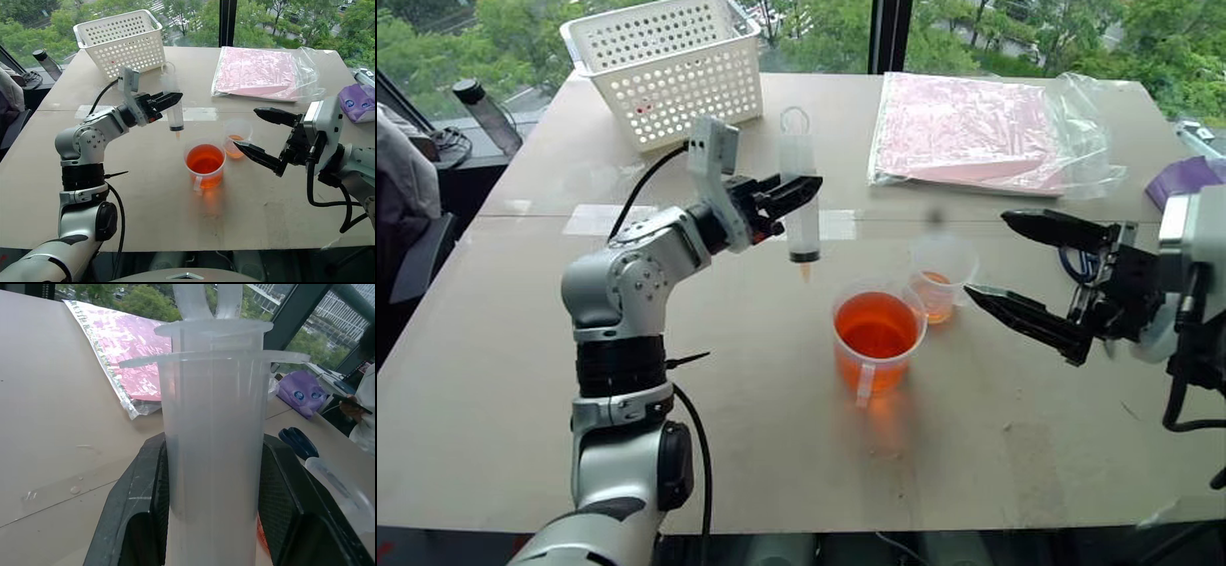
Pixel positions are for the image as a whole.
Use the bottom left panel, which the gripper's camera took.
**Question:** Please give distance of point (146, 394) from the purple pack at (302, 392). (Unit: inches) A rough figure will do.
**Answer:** 17 in.

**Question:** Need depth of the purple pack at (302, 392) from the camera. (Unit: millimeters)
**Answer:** 579 mm.

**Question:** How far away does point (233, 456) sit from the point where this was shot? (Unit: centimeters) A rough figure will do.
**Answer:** 7 cm.

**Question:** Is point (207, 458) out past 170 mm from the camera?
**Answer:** No.

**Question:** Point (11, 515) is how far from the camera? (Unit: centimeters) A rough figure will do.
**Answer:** 15 cm.

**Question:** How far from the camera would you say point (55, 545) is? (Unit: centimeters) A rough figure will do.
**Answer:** 15 cm.

